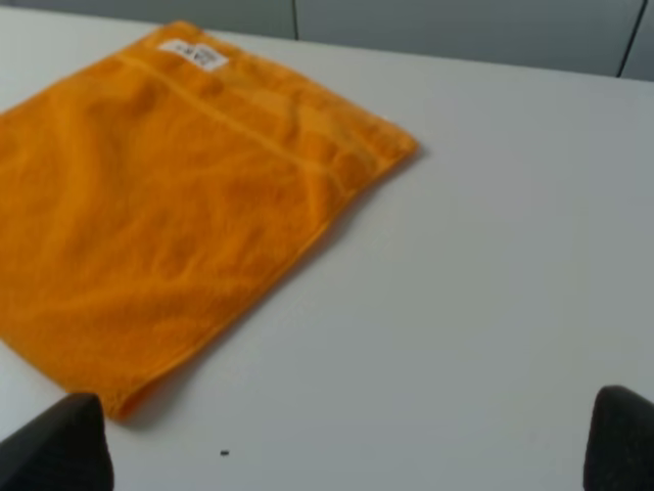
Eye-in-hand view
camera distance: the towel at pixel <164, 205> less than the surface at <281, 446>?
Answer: no
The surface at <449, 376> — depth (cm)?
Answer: 40.5 centimeters
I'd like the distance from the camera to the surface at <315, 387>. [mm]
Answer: 400 millimeters
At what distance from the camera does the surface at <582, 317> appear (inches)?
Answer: 17.0 inches
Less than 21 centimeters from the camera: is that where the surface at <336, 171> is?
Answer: no
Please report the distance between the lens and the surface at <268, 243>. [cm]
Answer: 47.0 centimeters
